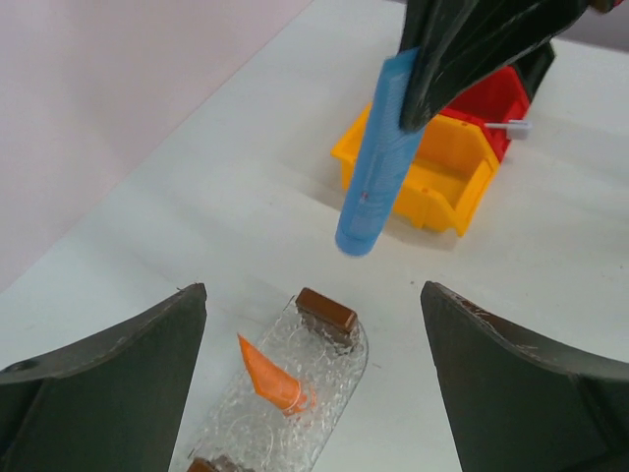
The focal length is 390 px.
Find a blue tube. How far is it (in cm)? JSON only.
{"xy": [387, 147], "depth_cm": 18.8}
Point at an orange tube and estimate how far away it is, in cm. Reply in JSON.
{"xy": [273, 383], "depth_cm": 28.1}
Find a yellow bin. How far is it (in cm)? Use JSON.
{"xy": [455, 166], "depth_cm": 51.3}
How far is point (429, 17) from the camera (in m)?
0.145
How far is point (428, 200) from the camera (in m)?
0.423
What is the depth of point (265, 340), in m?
0.428
